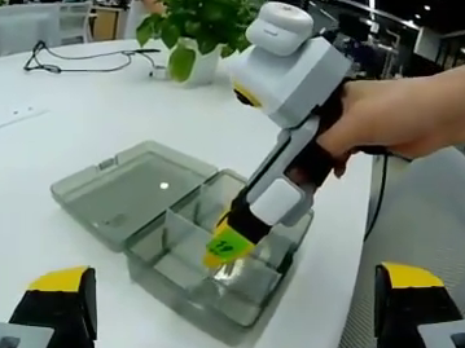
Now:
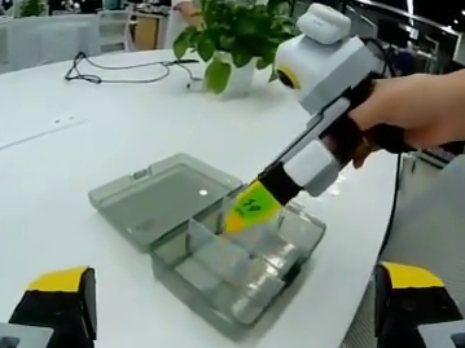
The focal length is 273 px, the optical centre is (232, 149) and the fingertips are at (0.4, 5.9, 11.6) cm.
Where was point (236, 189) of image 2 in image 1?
[212, 177]
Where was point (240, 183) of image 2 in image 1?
[215, 170]
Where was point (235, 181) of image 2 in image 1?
[209, 169]
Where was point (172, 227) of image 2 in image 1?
[148, 220]
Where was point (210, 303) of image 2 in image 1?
[197, 303]
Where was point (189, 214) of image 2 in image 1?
[165, 205]
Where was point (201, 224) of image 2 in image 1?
[179, 215]
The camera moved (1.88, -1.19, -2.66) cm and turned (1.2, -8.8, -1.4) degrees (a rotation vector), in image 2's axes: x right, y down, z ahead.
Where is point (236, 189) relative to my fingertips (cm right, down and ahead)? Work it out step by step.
Match in image 1: (212, 177)
Lens distortion: small
Without the rotation = (212, 177) rotated by (-1.2, 8.8, 1.4) degrees = (253, 183)
Disparity in x = 253 - 236 = 17 px
Pixels from centre = 253 - 232 = 21 px
Depth = (focal length * move right - pixels from centre * move ahead) / disparity = (273 * 1.88 - 21 * (-2.66)) / 17 = (513.24 - (-55.86)) / 17 = 569.1 / 17 = 33.5 cm
Right of the camera = (x - centre x) * depth / focal length = (236 - 232) * 33.5 / 273 = 0.5 cm
Down from the camera = (y - centre y) * depth / focal length = (189 - 149) * 33.5 / 273 = 4.9 cm
Offset = (right, down, depth) - fingertips = (0.5, 4.9, 33.5) - (0.4, 5.9, 11.6) = (0.1, -1.0, 21.9) cm
Between the fingers? no
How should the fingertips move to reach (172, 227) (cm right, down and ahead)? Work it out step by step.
Match in image 1: (148, 220)
Lens distortion: too large to triangulate
Depth by eye ≈ 27.5 cm
Right of the camera ≈ -6.3 cm
Down from the camera ≈ 8.2 cm
Offset = (right, down, depth) - fingertips = (-6.3, 8.2, 27.5) - (0.4, 5.9, 11.6) = (-6.7, 2.3, 15.9) cm
Between the fingers? no
